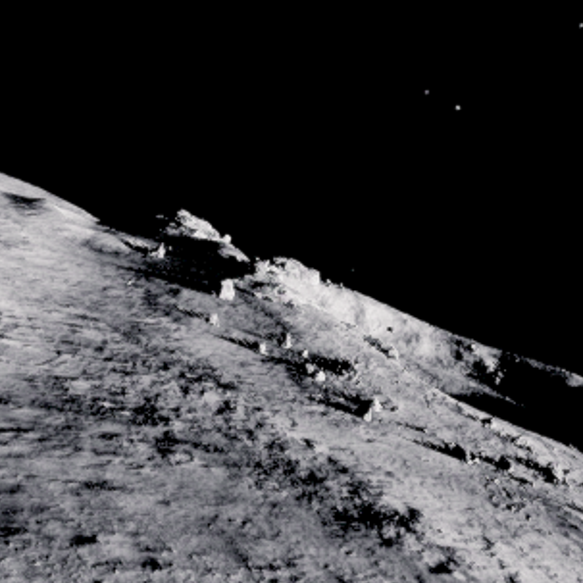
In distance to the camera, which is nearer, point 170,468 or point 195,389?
point 170,468

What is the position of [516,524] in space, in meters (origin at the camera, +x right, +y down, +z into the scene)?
(10.11, 10.67, 27.49)

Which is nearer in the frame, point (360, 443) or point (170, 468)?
point (170, 468)

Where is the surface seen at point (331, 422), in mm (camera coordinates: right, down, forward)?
(2465, 8406, 38065)

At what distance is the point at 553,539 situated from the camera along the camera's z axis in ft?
89.1

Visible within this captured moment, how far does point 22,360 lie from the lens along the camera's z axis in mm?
24354

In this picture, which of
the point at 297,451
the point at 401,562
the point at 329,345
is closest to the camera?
the point at 401,562

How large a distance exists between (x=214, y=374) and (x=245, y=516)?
89.2 ft

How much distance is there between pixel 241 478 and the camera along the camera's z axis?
58.3 feet

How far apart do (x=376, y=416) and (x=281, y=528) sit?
36241 mm

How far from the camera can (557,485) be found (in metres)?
49.0

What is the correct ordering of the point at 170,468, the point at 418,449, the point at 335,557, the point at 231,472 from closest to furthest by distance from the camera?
the point at 335,557 < the point at 170,468 < the point at 231,472 < the point at 418,449

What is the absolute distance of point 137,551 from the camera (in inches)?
353

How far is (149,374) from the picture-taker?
1261 inches

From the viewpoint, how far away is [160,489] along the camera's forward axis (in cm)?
1323

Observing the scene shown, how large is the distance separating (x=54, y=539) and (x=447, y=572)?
1067 cm

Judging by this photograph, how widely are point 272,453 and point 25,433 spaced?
39.0 feet

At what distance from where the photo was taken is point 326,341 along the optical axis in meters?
78.4

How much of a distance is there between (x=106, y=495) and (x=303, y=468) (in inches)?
500

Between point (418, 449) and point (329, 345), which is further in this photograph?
point (329, 345)

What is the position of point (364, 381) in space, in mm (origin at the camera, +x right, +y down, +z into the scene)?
(7593, 9938, 64684)

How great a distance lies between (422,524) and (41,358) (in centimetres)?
1704

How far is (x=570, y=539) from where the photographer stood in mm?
28794
